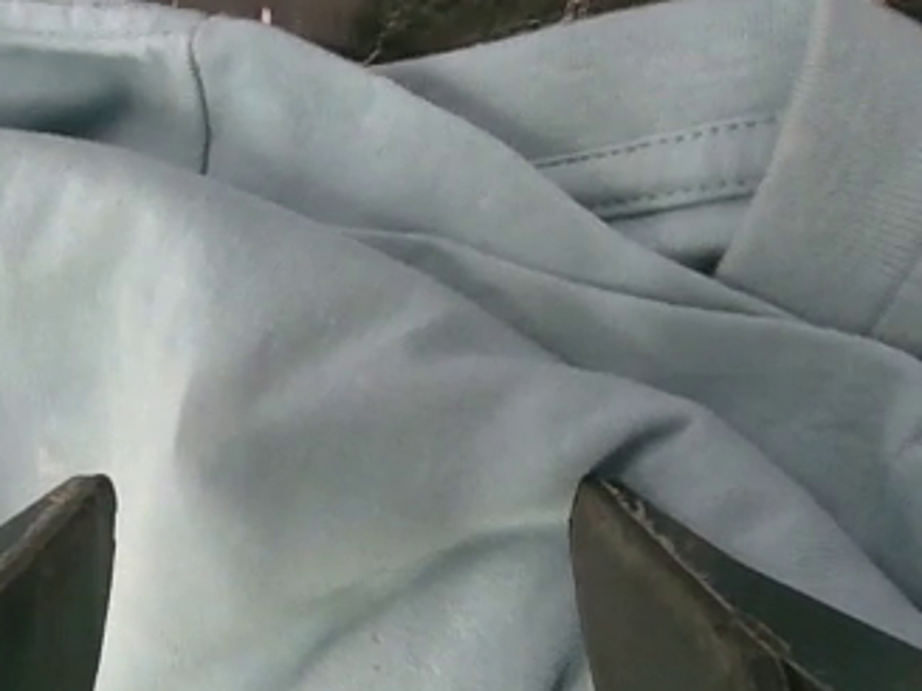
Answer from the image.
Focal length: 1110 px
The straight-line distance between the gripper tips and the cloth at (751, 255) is 6.2 cm.
